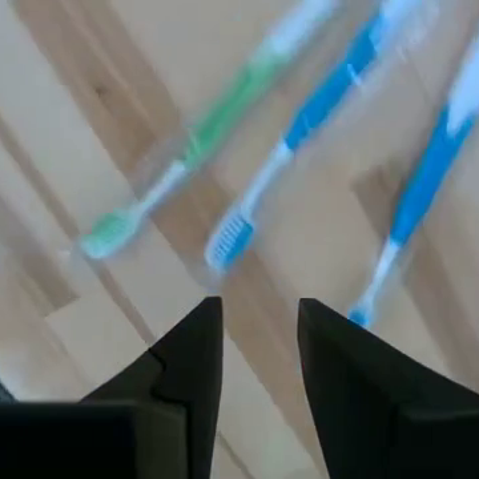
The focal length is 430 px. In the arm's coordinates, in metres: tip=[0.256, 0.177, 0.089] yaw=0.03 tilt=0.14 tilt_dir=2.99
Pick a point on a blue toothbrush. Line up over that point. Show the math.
Blue toothbrush: pixel (233, 234)
Where the gripper would land: (272, 212)
Offset right in the picture: about -0.017 m
Offset up in the picture: about -0.008 m
Picture right, in the arm's axes = (cos(yaw), sin(yaw)) = (cos(0.03), sin(0.03)) = (1.000, 0.030)
Picture up, in the arm's axes = (-sin(yaw), cos(yaw)) = (-0.030, 1.000)
Move = offset right * picture right + offset up * picture up = -0.017 * (1.000, 0.030) + (-0.008) * (-0.030, 1.000) = (-0.017, -0.009) m
Target = tip + move = (0.256, 0.177) + (-0.017, -0.009) = (0.239, 0.168) m
Distance to move = sqrt((-0.017)^2 + (-0.009)^2) = 0.019 m
Lined up before moving (within 0.02 m)? 0.019 < 0.02, so yes
